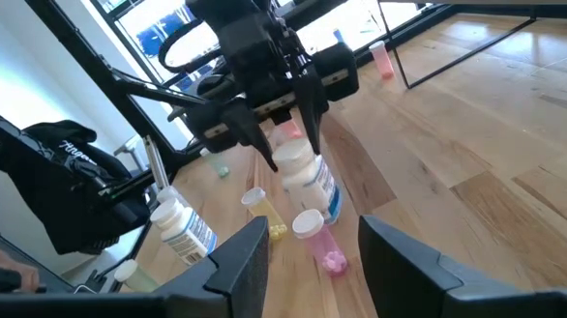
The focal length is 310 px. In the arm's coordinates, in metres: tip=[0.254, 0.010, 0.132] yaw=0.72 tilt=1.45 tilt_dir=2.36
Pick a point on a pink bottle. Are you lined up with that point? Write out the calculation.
Pink bottle: pixel (312, 231)
Spot straight below the gripper: below the picture
Gap right in the picture ≈ -0.038 m
Gap up in the picture ≈ 0.112 m
Picture right, in the arm's axes = (cos(yaw), sin(yaw)) = (cos(0.72), sin(0.72)) = (0.752, 0.659)
Picture up, in the arm's axes = (-sin(yaw), cos(yaw)) = (-0.659, 0.752)
Move = gap right · picture right + gap up · picture up = -0.038 · (0.752, 0.659) + 0.112 · (-0.659, 0.752) = (-0.102, 0.059) m
New position = tip + move = (0.254, 0.010) + (-0.102, 0.059) = (0.152, 0.069) m
Distance to move = √((-0.102)² + 0.059²) = 0.118 m
Lined up (within 0.02 m)? 0.118 ≥ 0.02, so no
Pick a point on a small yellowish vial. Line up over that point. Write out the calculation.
Small yellowish vial: pixel (255, 202)
Spot straight below the gripper: below the picture
Gap right in the picture ≈ -0.097 m
Gap up in the picture ≈ 0.191 m
Picture right, in the arm's axes = (cos(yaw), sin(yaw)) = (cos(0.72), sin(0.72)) = (0.752, 0.659)
Picture up, in the arm's axes = (-sin(yaw), cos(yaw)) = (-0.659, 0.752)
Move = gap right · picture right + gap up · picture up = -0.097 · (0.752, 0.659) + 0.191 · (-0.659, 0.752) = (-0.199, 0.080) m
New position = tip + move = (0.254, 0.010) + (-0.199, 0.080) = (0.055, 0.090) m
Distance to move = √((-0.199)² + 0.080²) = 0.214 m
Lined up before the move (within 0.02 m)? 0.214 ≥ 0.02, so no
